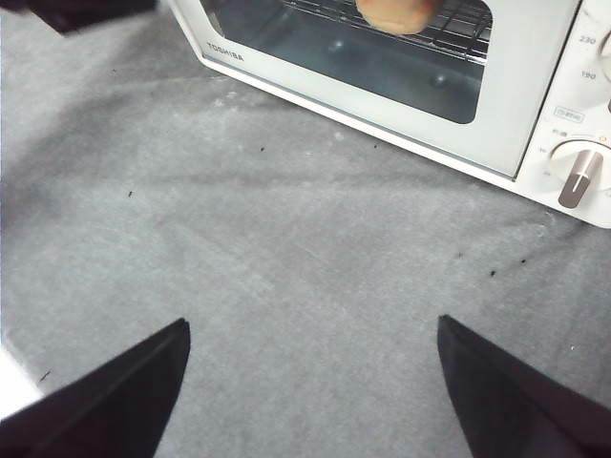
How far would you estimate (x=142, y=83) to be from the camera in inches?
18.14

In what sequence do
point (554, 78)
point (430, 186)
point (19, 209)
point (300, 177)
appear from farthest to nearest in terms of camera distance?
point (19, 209) > point (300, 177) > point (430, 186) > point (554, 78)

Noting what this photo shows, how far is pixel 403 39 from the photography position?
0.380m

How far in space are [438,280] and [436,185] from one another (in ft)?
0.255

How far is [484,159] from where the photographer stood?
285 millimetres

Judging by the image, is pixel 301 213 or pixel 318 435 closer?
pixel 318 435

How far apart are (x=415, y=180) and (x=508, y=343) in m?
0.136

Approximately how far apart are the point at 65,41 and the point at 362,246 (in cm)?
46.1

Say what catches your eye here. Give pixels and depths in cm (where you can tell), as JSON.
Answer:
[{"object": "oven", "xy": [516, 105], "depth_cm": 23.0}, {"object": "bread", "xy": [396, 13]}]

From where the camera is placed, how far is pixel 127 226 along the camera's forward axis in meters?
0.377

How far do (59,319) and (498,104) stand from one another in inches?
13.91

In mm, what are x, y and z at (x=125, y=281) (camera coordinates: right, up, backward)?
(-153, -43, -352)

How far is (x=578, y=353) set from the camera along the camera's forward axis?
0.864 ft

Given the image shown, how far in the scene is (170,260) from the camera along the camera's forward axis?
13.88 inches

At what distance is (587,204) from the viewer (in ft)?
0.835

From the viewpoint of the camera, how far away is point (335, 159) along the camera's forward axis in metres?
0.366

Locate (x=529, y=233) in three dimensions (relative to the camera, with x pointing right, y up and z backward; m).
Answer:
(0.151, -0.004, -0.303)

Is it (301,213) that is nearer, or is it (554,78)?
(554,78)
